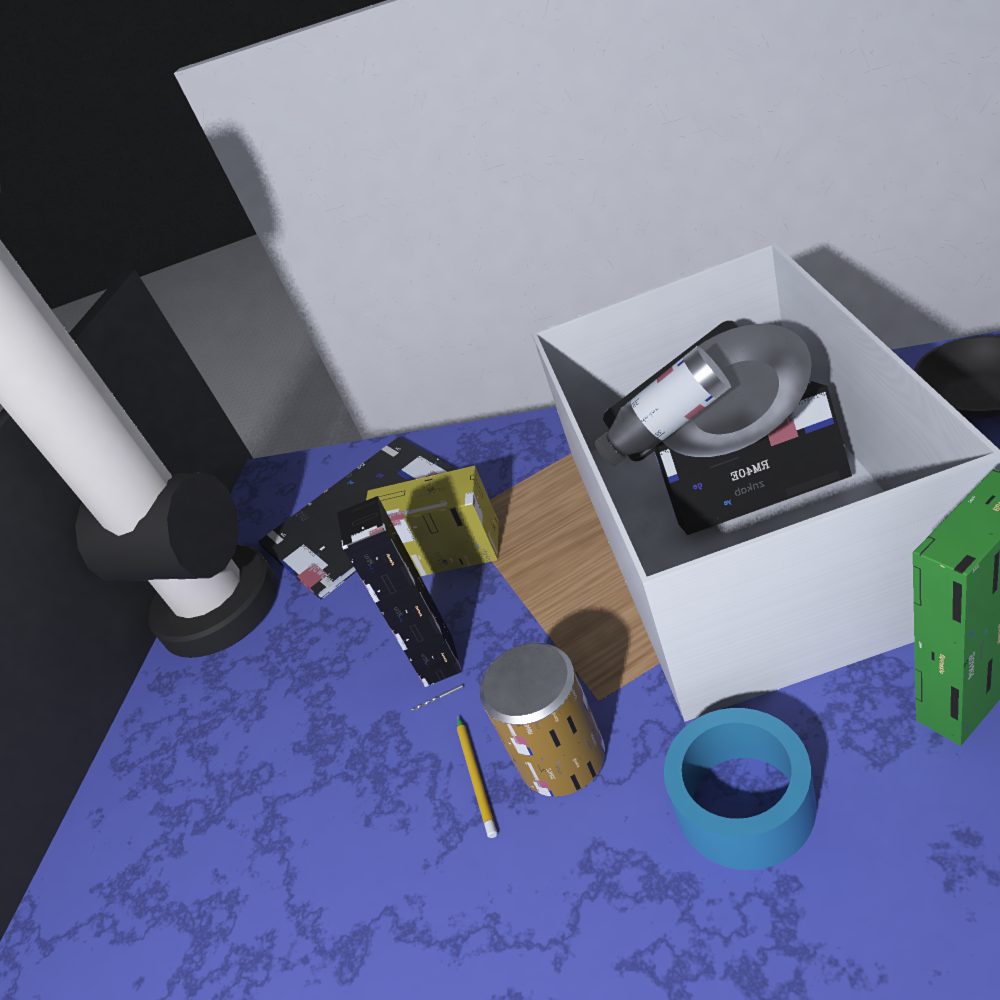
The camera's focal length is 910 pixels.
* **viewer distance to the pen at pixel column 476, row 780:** 74.7 centimeters
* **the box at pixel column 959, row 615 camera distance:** 56.5 centimeters
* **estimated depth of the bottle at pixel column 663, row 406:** 79.2 centimeters
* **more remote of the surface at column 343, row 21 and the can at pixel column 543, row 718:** The surface at column 343, row 21
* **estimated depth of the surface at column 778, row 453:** 84.6 centimeters
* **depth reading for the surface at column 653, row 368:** 97.3 centimeters
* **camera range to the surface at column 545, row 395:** 153.0 centimeters
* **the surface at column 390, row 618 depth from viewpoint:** 78.7 centimeters
